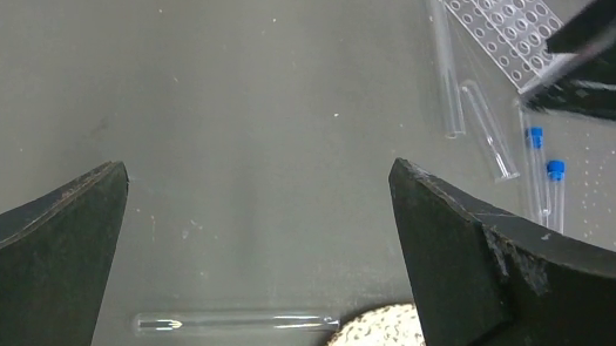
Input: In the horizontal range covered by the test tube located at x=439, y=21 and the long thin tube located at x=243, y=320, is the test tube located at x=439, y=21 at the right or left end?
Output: Right.
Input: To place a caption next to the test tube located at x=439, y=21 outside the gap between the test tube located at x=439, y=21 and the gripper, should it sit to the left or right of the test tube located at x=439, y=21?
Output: Right.
